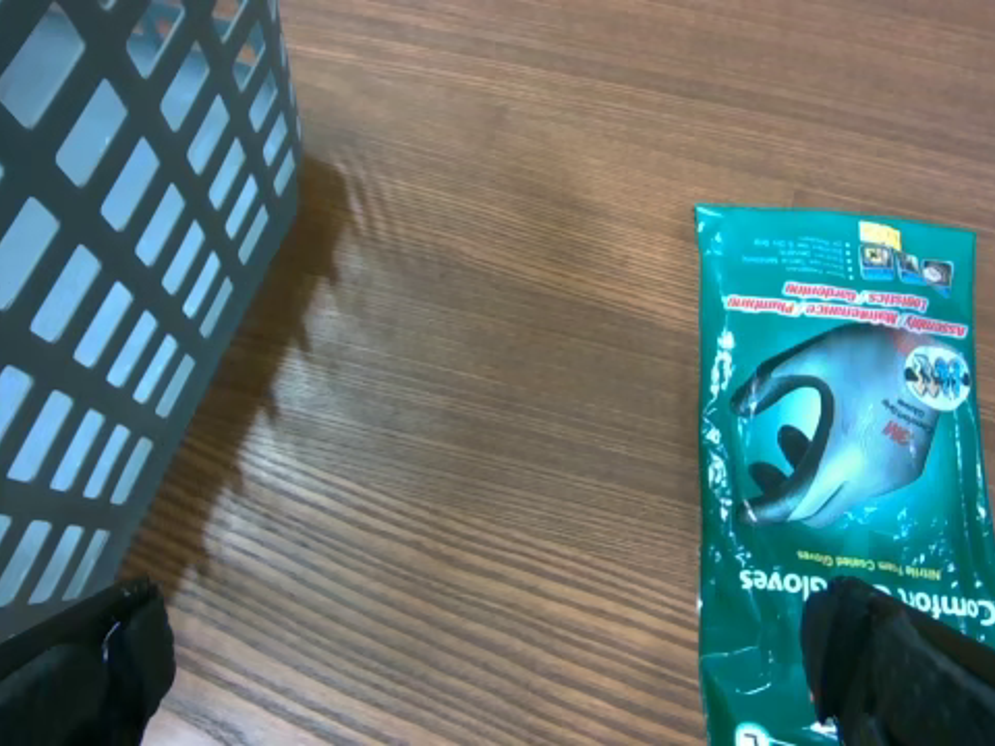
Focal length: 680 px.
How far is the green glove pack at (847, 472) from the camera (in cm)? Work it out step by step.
Real size ≈ 12.6 cm
Opposite edges: (704, 476), (984, 469)
Apparent size = √((984 − 704)² + (476 − 469)²) = 280 px
Depth = focal length × real size / apparent size = 680 × 12.6 / 280 = 30.6 cm
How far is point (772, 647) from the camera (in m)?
0.272
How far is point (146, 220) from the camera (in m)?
0.208
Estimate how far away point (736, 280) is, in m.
0.324
